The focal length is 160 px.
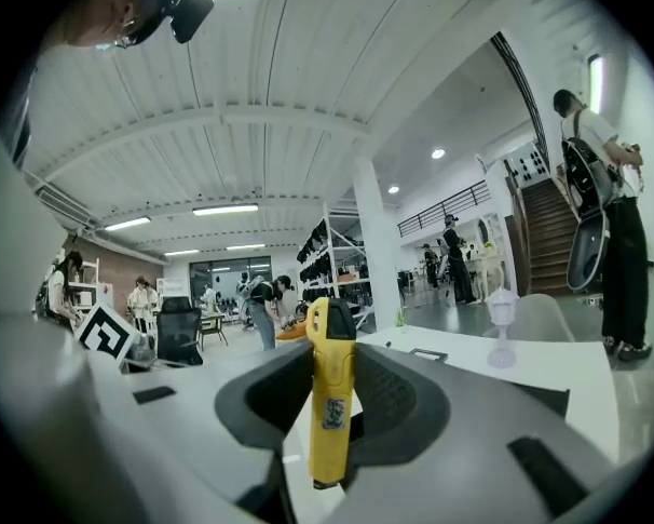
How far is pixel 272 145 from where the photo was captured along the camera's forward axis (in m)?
1.936

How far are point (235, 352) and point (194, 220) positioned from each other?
335.3 cm

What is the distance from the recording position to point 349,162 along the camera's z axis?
2.308 metres

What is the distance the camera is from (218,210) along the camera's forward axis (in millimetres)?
2584

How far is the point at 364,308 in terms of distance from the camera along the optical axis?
2074 mm

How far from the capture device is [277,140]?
6.152ft

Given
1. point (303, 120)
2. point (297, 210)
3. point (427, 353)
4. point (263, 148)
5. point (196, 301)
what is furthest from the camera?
point (196, 301)

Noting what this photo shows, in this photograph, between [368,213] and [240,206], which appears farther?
[240,206]

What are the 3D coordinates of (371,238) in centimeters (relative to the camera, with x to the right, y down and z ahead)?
(53.9, -28.8, 191.3)

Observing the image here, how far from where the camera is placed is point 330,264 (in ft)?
6.305

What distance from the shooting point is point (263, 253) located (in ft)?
18.040

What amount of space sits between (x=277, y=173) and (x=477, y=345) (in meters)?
3.100

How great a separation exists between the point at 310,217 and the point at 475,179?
20.515ft

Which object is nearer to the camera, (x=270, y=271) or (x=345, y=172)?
(x=345, y=172)

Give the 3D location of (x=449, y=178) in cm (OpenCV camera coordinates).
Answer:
(501.2, -347.4, 531.7)

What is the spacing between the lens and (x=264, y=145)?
6.248ft

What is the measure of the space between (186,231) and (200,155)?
3258 millimetres
